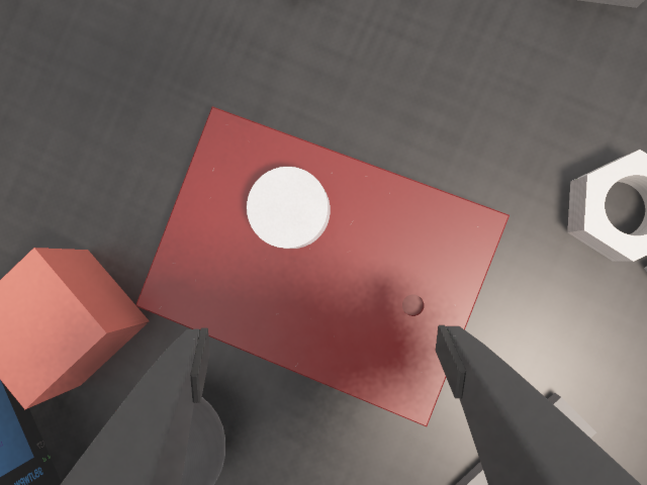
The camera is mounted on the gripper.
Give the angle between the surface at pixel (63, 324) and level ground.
0°
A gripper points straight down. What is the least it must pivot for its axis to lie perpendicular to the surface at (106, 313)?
90°
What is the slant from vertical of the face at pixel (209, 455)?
26°
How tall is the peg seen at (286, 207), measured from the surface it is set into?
1.3 cm
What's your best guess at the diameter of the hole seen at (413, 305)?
0.8 cm
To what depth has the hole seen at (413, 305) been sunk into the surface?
0.4 cm
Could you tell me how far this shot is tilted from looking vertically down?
5°
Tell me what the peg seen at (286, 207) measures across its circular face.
2.7 cm
